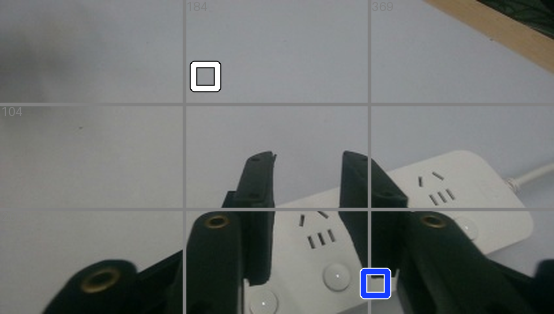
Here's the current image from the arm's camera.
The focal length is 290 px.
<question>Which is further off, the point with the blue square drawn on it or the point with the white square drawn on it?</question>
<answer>The point with the white square drawn on it</answer>
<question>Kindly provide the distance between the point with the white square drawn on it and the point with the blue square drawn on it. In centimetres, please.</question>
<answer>About 24.0 centimeters</answer>
